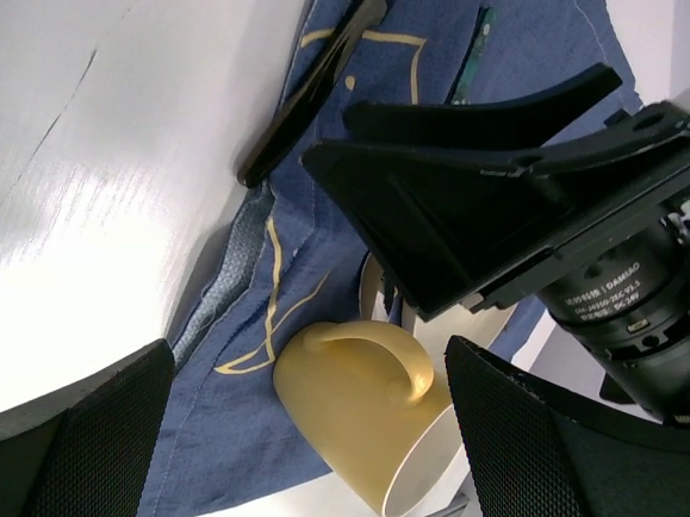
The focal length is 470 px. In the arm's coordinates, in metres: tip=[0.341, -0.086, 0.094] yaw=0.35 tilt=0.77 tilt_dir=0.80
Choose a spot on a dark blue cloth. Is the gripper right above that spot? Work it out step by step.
Dark blue cloth: at (230, 447)
Going straight down, the gripper lands at: (176, 249)
Error right in the picture ≈ 0.009 m
Error up in the picture ≈ -0.139 m
Picture right, in the arm's axes = (cos(yaw), sin(yaw)) = (cos(0.35), sin(0.35)) = (0.939, 0.343)
Picture up, in the arm's axes = (-sin(yaw), cos(yaw)) = (-0.343, 0.939)
Move = error right × picture right + error up × picture up = 0.009 × (0.939, 0.343) + (-0.139) × (-0.343, 0.939) = (0.056, -0.127) m
Target = tip + move = (0.341, -0.086) + (0.056, -0.127) = (0.397, -0.213) m
Distance to move = √(0.056² + (-0.127)²) = 0.139 m
Lined up (within 0.02 m)? 0.139 ≥ 0.02, so no
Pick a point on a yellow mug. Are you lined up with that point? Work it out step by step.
Yellow mug: at (360, 390)
Going straight down, the gripper lands at: (176, 249)
Error right in the picture ≈ 0.061 m
Error up in the picture ≈ -0.083 m
Picture right, in the arm's axes = (cos(yaw), sin(yaw)) = (cos(0.35), sin(0.35)) = (0.939, 0.343)
Picture up, in the arm's axes = (-sin(yaw), cos(yaw)) = (-0.343, 0.939)
Move = error right × picture right + error up × picture up = 0.061 × (0.939, 0.343) + (-0.083) × (-0.343, 0.939) = (0.086, -0.057) m
Target = tip + move = (0.341, -0.086) + (0.086, -0.057) = (0.427, -0.143) m
Distance to move = √(0.086² + (-0.057)²) = 0.103 m
Lined up (within 0.02 m)? 0.103 ≥ 0.02, so no
